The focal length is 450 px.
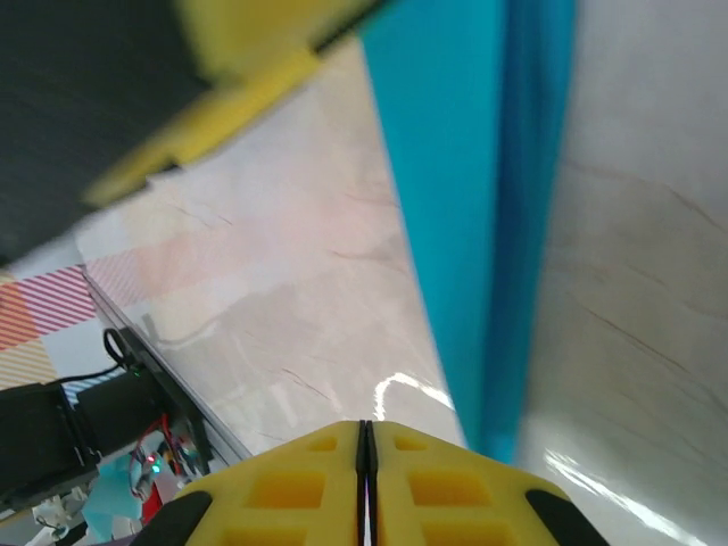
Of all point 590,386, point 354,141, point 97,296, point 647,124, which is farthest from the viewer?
point 97,296

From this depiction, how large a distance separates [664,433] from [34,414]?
0.41 meters

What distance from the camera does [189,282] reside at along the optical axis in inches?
10.08

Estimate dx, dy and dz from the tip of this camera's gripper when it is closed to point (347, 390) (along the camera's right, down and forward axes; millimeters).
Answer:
(-5, 6, 64)

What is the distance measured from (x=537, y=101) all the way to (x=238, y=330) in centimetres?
18.0

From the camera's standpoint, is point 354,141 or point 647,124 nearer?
point 647,124

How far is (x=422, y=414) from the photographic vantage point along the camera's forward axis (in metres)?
0.13

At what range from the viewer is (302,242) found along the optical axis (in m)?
0.15

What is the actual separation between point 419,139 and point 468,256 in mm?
27

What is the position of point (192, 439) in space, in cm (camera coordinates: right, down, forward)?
(-13.2, 13.2, 35.5)

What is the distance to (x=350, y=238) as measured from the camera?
0.13 metres

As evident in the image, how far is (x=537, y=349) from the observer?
9.1 centimetres

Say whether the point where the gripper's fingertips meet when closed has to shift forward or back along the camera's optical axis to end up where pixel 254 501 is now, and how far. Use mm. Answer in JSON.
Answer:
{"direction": "back", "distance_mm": 28}

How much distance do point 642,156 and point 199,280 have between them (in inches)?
8.57

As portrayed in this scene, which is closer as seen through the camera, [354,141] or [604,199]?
[604,199]

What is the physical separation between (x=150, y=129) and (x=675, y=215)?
0.07 metres

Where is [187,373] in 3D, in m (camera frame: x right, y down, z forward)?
(-0.130, 0.075, 0.338)

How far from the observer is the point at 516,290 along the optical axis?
88 millimetres

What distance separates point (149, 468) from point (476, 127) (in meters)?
0.45

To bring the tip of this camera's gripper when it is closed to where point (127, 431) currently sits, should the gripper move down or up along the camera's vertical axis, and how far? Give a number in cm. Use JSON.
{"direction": "down", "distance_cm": 10.0}

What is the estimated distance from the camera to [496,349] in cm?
9.7

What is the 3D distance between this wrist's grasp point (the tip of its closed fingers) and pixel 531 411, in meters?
0.04

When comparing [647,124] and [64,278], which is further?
[64,278]

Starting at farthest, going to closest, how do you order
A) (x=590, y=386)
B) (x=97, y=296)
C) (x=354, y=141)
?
1. (x=97, y=296)
2. (x=354, y=141)
3. (x=590, y=386)

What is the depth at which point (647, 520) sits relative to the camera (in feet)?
0.28

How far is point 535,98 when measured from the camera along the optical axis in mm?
74

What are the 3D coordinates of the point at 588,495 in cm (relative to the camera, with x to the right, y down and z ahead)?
(4.8, 4.6, 9.3)
